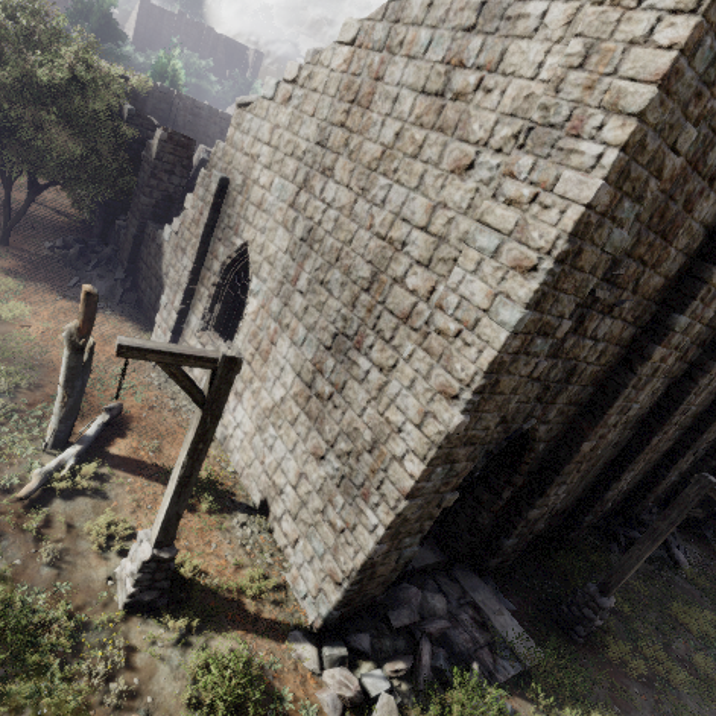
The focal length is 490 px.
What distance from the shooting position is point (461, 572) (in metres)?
11.8

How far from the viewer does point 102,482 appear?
9.55 m

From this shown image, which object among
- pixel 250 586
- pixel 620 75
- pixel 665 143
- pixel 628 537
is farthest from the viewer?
pixel 628 537

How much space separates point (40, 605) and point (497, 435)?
7.99 m

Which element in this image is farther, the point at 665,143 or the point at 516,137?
the point at 516,137

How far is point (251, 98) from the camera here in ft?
40.7

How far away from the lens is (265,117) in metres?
11.7

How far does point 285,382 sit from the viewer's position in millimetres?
10540

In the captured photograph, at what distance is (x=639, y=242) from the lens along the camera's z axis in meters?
7.94

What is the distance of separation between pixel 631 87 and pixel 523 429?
578 cm

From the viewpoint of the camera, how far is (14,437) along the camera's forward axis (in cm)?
950

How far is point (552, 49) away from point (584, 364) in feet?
17.4

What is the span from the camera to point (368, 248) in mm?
8923

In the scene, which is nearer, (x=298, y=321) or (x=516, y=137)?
(x=516, y=137)

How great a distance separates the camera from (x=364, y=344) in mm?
8850

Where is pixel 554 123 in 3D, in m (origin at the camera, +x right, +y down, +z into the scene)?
(2.37, -2.89, 6.20)

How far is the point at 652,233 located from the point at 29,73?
17488 mm

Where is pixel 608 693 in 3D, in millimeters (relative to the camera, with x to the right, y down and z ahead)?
(5164, 7004, 10943)

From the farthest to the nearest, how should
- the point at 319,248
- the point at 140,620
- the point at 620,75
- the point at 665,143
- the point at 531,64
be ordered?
the point at 319,248 > the point at 140,620 > the point at 531,64 > the point at 665,143 > the point at 620,75

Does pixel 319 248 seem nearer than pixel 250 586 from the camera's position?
No

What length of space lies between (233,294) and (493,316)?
8.45 metres

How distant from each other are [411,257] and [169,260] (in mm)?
10324

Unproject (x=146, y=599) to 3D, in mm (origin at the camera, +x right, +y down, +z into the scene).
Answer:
(-3373, 3823, 7486)
